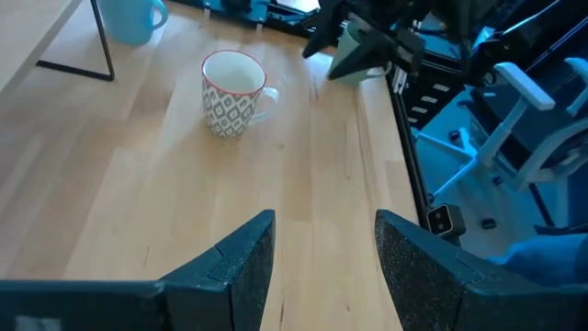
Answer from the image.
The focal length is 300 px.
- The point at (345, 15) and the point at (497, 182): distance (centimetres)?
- ~203.9 cm
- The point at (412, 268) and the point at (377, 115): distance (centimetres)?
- ~56.6 cm
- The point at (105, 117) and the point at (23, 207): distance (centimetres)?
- ~15.1 cm
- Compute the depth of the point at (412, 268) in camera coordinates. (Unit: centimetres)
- ~7.8 cm
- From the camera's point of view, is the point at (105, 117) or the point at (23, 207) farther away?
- The point at (105, 117)
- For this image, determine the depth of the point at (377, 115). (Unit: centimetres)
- ~61.0 cm
